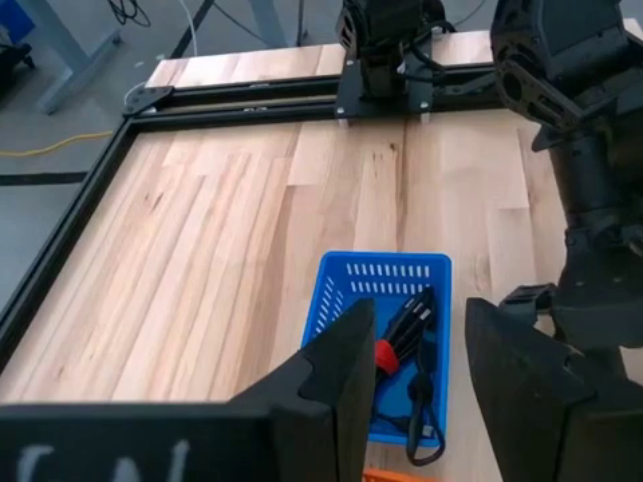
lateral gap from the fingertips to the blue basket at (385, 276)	10 millimeters left
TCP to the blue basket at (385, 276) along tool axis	267 millimeters
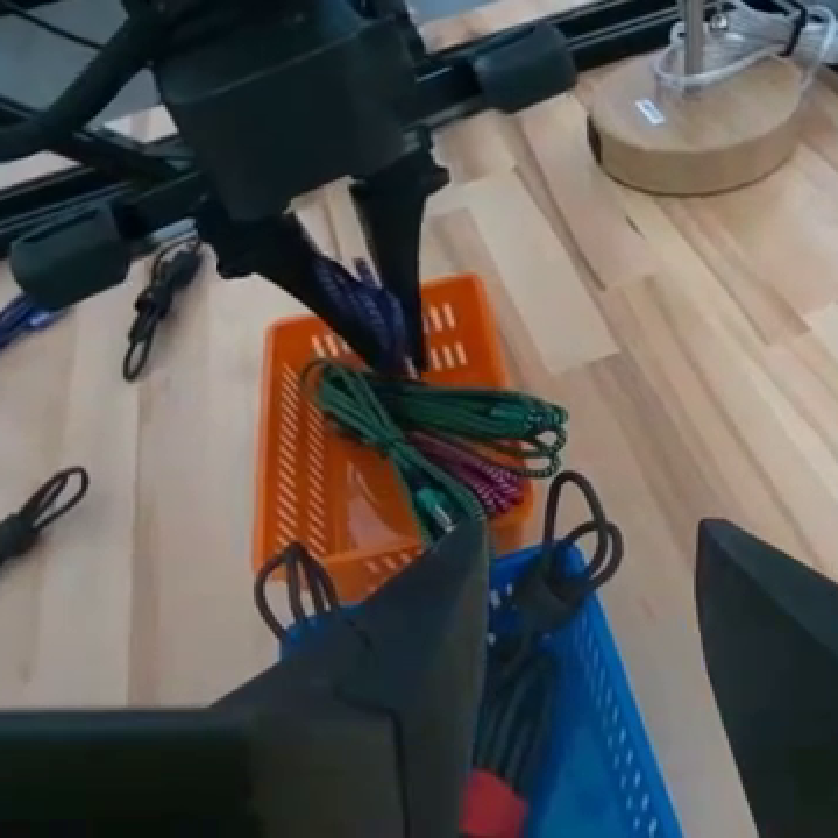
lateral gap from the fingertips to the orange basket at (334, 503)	106 millimeters left
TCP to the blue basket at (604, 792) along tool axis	113 millimeters
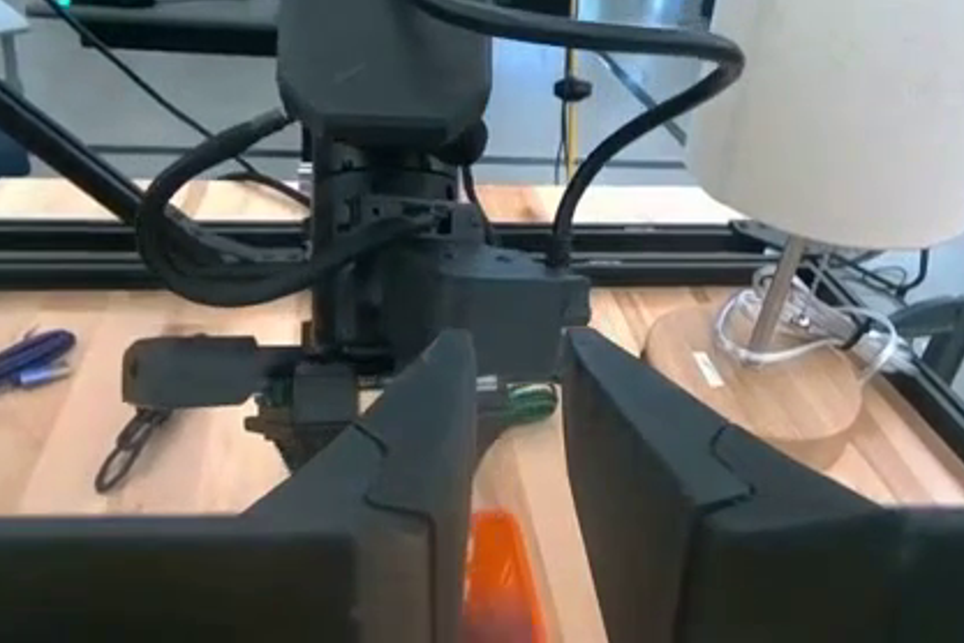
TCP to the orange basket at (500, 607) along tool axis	155 millimeters
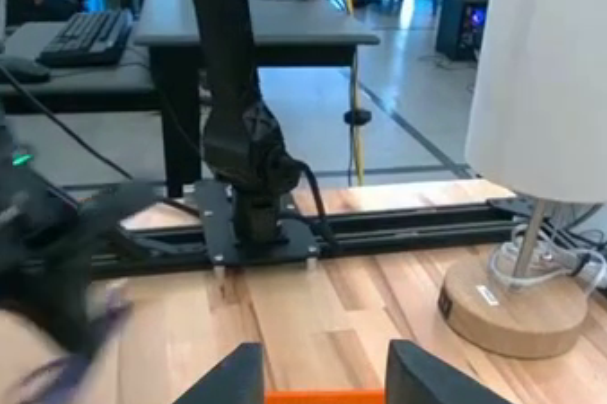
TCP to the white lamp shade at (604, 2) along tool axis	333 millimeters
